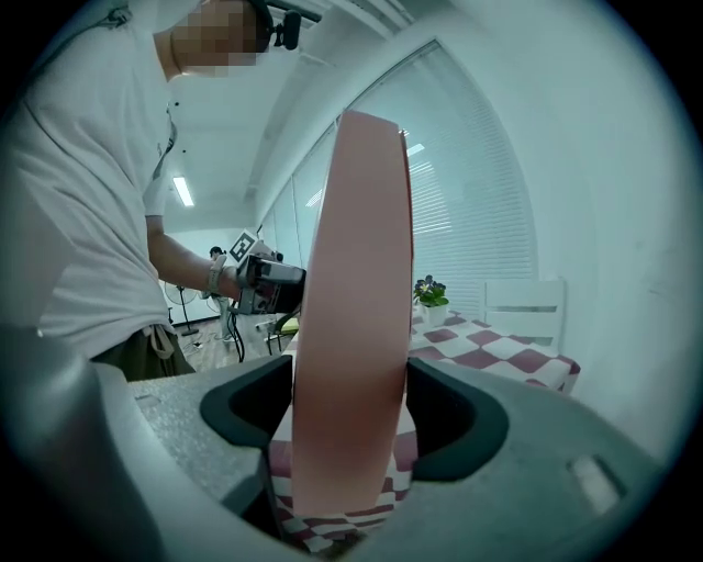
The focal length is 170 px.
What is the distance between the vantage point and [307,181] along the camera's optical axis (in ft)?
6.286

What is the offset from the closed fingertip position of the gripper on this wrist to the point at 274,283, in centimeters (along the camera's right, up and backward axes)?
(-11.4, 4.3, -15.1)

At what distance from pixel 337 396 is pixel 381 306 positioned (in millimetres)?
48

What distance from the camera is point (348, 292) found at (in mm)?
79

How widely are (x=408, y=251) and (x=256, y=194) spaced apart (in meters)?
5.011

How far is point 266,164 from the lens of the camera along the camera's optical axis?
117.39 inches

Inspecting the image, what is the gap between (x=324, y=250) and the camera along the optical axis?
0.082 meters

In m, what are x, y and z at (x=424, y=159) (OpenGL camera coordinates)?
(0.432, 0.671, -0.782)

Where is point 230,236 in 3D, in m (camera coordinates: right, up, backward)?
(-3.126, 1.085, -3.801)

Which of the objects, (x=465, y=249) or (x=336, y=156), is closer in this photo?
(x=336, y=156)

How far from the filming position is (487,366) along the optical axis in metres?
0.235

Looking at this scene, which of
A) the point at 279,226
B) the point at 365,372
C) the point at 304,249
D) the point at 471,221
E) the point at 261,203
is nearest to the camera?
the point at 365,372

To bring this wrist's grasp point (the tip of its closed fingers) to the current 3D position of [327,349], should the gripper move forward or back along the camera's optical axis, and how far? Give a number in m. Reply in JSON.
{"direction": "back", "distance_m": 0.034}

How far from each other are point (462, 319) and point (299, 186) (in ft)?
7.841

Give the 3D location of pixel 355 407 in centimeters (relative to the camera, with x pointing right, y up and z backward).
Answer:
(0.3, -6.2, -6.7)

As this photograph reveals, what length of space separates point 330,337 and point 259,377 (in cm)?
3.4

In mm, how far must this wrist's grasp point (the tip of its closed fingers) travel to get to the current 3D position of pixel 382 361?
42

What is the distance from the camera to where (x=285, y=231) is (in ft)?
8.789

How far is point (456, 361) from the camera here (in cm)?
27.8

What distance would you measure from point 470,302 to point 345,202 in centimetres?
89.2

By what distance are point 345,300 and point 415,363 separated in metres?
0.046

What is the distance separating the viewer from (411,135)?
79.9 centimetres

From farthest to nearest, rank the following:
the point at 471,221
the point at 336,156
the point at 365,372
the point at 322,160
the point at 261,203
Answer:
the point at 261,203 > the point at 322,160 > the point at 471,221 > the point at 336,156 > the point at 365,372

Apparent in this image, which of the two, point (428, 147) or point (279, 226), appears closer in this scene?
point (428, 147)

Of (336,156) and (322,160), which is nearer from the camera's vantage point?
(336,156)

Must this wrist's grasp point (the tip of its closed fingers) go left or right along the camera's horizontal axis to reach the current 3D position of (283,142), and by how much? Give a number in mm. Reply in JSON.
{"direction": "left", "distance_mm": 1070}

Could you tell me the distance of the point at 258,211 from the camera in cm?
378.4
